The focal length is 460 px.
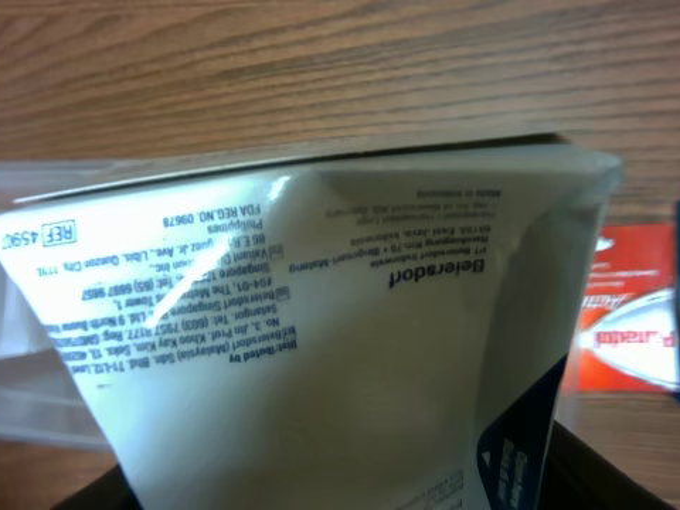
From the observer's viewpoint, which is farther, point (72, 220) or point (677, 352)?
point (677, 352)

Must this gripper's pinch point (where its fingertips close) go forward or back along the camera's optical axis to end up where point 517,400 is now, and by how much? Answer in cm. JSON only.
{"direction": "back", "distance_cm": 3.0}

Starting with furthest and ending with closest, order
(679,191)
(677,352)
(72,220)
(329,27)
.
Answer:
(329,27)
(679,191)
(677,352)
(72,220)

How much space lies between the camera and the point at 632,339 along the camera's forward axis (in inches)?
9.07

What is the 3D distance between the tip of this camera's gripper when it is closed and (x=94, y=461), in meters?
0.327

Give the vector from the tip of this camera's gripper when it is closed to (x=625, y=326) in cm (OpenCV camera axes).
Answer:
(14.4, 0.3, 13.6)

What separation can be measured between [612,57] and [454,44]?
9.0 cm

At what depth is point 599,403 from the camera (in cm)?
26.3

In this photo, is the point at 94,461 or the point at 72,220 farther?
the point at 94,461

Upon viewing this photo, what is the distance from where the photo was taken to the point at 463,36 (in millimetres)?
270

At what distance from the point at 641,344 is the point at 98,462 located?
0.364 metres

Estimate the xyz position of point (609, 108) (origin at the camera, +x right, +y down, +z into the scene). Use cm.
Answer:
(15.5, -8.4, 25.4)

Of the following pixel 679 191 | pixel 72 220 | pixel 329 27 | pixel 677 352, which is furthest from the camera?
pixel 329 27

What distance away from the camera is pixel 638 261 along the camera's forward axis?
0.229 meters

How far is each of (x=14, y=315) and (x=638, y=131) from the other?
434 millimetres

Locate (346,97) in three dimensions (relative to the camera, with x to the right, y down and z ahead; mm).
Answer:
(4, -99, 288)

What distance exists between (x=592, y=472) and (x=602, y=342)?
20.3 cm

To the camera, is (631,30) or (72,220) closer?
(72,220)

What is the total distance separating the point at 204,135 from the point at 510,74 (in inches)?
7.78

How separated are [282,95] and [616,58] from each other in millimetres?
200

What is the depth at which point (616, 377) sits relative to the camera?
234mm

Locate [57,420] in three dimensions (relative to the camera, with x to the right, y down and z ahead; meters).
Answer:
(-0.207, 0.121, 0.346)

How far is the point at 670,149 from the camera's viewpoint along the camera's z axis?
0.248 m

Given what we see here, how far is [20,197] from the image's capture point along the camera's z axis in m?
0.339

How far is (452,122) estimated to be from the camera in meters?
0.274

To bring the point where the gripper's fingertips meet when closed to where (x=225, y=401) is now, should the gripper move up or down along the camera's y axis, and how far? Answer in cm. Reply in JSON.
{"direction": "up", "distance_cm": 1.6}

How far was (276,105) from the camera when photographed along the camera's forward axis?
29.8 centimetres
